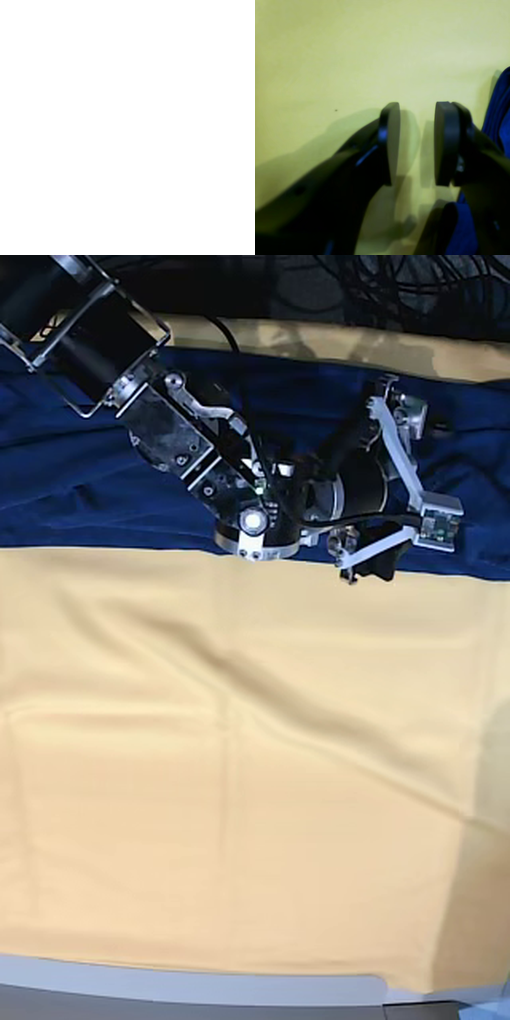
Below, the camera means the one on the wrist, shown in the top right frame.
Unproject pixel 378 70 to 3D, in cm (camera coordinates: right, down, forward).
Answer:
(-0.2, -3.6, 12.6)

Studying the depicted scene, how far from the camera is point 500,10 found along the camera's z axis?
13.7 cm

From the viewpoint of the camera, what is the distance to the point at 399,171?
129mm

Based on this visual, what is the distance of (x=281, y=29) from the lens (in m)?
0.12

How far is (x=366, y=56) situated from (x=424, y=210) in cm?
11.0

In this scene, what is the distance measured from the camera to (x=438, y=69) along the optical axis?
13.1 cm

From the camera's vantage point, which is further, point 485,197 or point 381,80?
point 381,80

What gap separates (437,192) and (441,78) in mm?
82

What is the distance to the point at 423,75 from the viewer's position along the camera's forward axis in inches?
5.11

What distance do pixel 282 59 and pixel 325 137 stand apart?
48mm

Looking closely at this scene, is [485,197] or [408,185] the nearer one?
[485,197]

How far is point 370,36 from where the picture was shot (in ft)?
0.41

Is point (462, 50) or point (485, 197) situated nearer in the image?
point (485, 197)

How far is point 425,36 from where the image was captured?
0.13 metres

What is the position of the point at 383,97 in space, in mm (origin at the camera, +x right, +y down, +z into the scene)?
(1, -19, 126)

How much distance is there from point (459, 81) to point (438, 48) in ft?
0.09

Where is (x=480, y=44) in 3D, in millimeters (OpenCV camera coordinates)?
(74, -64, 135)

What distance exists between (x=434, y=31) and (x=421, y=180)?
10.4 cm

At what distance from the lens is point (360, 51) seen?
124 millimetres

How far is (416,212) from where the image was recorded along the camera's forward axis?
0.431 feet

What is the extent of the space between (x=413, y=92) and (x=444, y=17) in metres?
0.06
